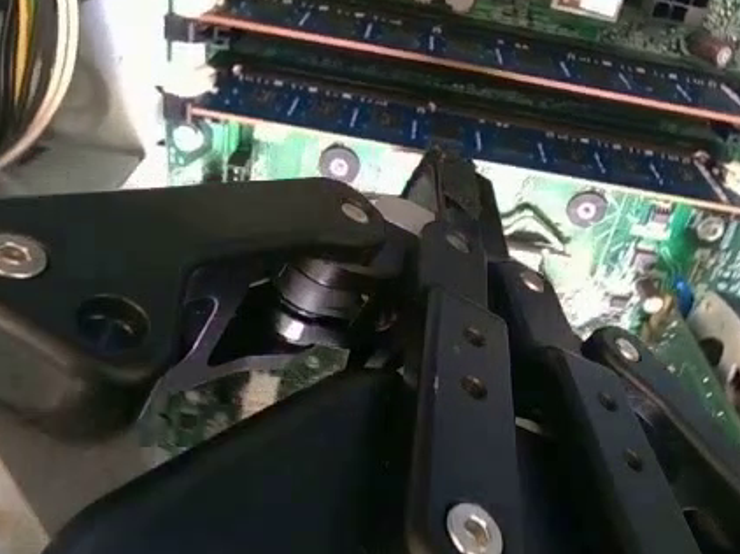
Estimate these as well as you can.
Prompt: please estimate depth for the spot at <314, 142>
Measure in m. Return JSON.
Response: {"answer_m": 0.198}

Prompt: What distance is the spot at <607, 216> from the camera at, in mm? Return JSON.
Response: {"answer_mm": 204}

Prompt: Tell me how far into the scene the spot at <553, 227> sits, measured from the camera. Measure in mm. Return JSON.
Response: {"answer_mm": 207}

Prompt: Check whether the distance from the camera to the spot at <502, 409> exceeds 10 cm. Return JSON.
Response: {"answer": false}

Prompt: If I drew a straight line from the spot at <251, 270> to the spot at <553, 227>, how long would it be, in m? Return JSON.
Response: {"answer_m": 0.132}

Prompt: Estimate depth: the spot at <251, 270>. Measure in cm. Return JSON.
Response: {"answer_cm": 9.7}

